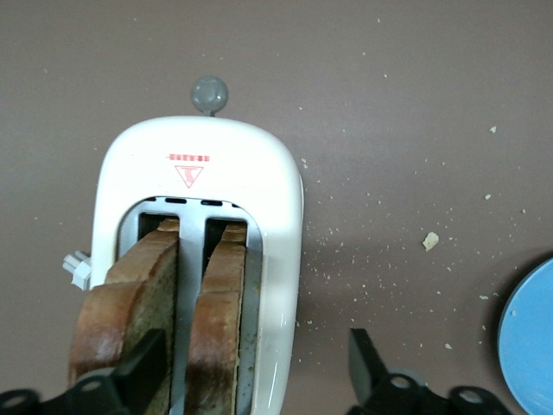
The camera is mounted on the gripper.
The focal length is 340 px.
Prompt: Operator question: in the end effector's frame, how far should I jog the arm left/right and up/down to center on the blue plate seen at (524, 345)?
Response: Move the gripper 266 mm to the right and 94 mm down.

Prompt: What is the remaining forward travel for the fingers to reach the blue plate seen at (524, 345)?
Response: Approx. 176 mm.

